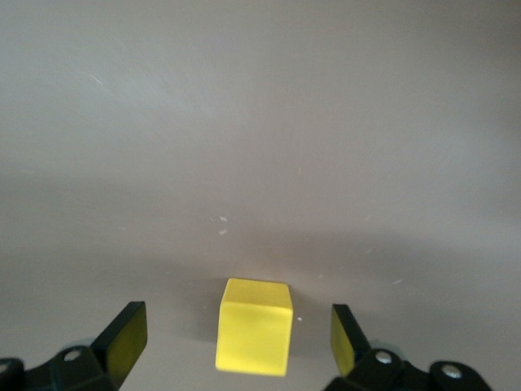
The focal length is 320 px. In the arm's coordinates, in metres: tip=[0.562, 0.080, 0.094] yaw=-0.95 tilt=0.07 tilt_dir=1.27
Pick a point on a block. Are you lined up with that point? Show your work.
Block: pixel (256, 313)
Where the gripper would land: (252, 264)
Error right in the image ≈ 0.005 m
Error up in the image ≈ -0.019 m
Image right, in the arm's axes = (cos(yaw), sin(yaw)) = (cos(-0.95), sin(-0.95)) = (0.582, -0.813)
Image up, in the arm's axes = (-sin(yaw), cos(yaw)) = (0.813, 0.582)
Move = error right × image right + error up × image up = 0.005 × (0.582, -0.813) + (-0.019) × (0.813, 0.582) = (-0.013, -0.015) m
New position = tip + move = (0.562, 0.080) + (-0.013, -0.015) = (0.549, 0.065) m
Length of the move = √((-0.013)² + (-0.015)²) = 0.01985 m
Lined up (within 0.02 m)? 0.01985 < 0.02, so yes
